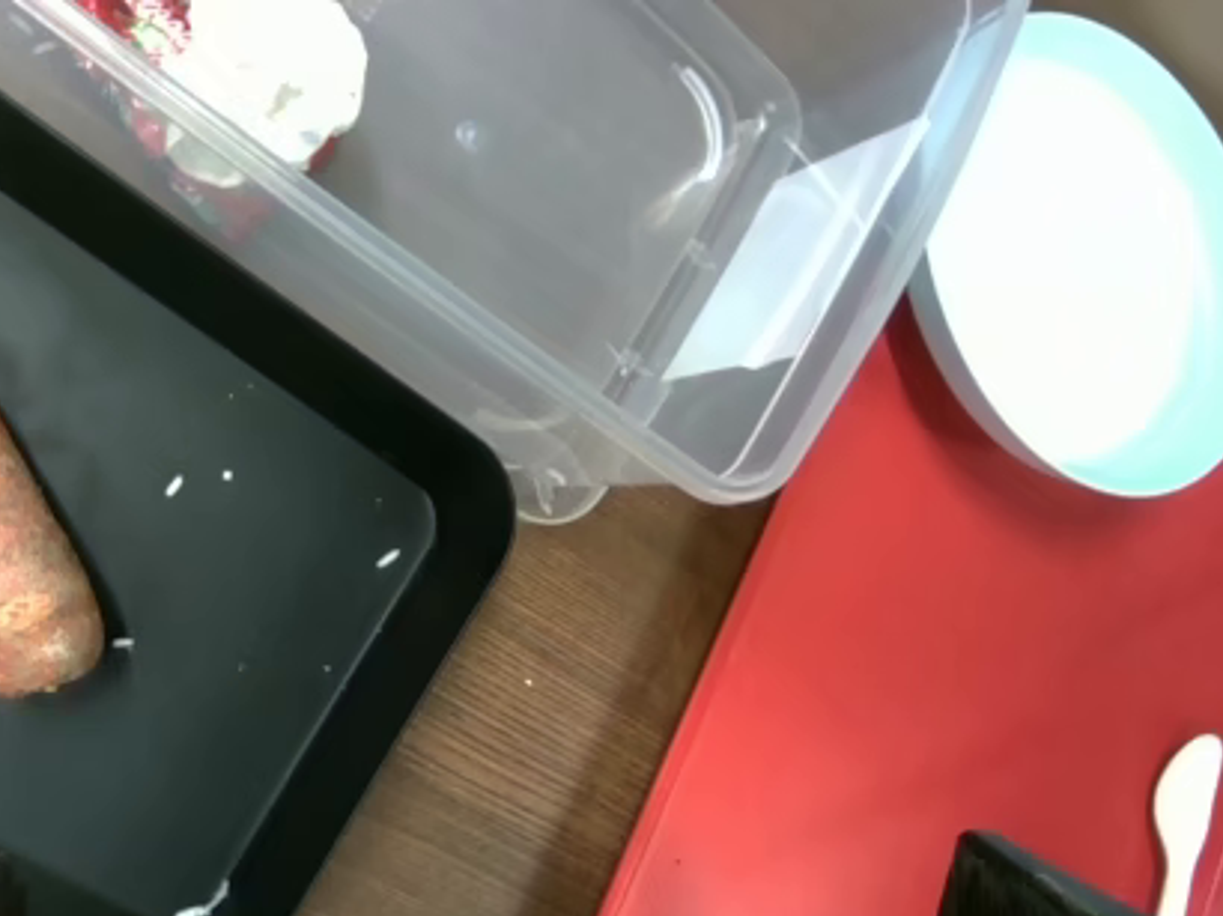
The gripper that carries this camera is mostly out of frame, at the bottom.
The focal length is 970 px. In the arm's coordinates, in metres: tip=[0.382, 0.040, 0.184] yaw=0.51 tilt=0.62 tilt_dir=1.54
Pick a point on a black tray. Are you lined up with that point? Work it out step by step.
Black tray: at (168, 780)
Where the gripper would land, going straight down: (239, 695)
Error right in the picture ≈ -0.020 m
Error up in the picture ≈ -0.023 m
Picture right, in the arm's axes = (cos(yaw), sin(yaw)) = (cos(0.51), sin(0.51)) = (0.873, 0.488)
Picture up, in the arm's axes = (-sin(yaw), cos(yaw)) = (-0.488, 0.873)
Move = error right × picture right + error up × picture up = -0.020 × (0.873, 0.488) + (-0.023) × (-0.488, 0.873) = (-0.006, -0.030) m
Target = tip + move = (0.382, 0.040) + (-0.006, -0.030) = (0.376, 0.010) m
Distance to move = √((-0.006)² + (-0.030)²) = 0.031 m
Lined up (within 0.02 m)? 0.031 ≥ 0.02, so no
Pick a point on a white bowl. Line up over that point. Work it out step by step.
White bowl: at (1090, 296)
Where the gripper would land, going straight down: (239, 695)
Error right in the picture ≈ 0.328 m
Error up in the picture ≈ 0.151 m
Picture right, in the arm's axes = (cos(yaw), sin(yaw)) = (cos(0.51), sin(0.51)) = (0.873, 0.488)
Picture up, in the arm's axes = (-sin(yaw), cos(yaw)) = (-0.488, 0.873)
Move = error right × picture right + error up × picture up = 0.328 × (0.873, 0.488) + 0.151 × (-0.488, 0.873) = (0.213, 0.292) m
Target = tip + move = (0.382, 0.040) + (0.213, 0.292) = (0.595, 0.332) m
Distance to move = √(0.213² + 0.292²) = 0.361 m
Lined up to begin with (within 0.02 m)? 0.361 ≥ 0.02, so no
